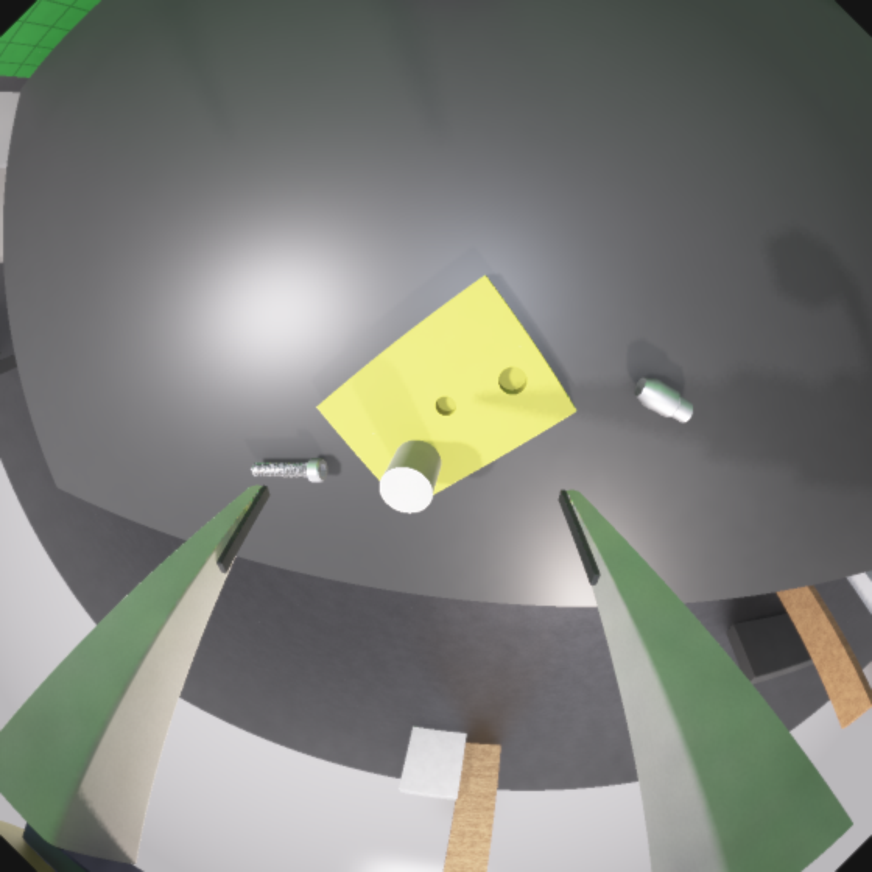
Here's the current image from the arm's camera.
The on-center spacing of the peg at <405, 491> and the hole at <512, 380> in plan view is 7.1 centimeters.
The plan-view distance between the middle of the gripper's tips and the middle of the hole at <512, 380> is 3.7 centimeters.
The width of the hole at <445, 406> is 1.1 centimeters.
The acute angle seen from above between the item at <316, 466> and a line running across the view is 6°.
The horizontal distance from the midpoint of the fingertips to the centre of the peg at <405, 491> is 3.9 centimeters.
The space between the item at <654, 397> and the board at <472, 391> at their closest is 3.4 centimeters.
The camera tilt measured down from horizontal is 63°.
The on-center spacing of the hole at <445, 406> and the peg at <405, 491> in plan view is 3.8 centimeters.
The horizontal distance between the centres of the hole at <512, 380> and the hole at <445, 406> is 3.8 centimeters.
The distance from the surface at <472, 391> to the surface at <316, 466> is 10.7 centimeters.
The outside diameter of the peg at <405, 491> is 2.7 centimeters.
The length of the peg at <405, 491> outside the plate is 3.1 centimeters.
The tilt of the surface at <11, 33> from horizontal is 90°.
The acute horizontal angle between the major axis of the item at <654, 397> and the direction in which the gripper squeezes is 19°.
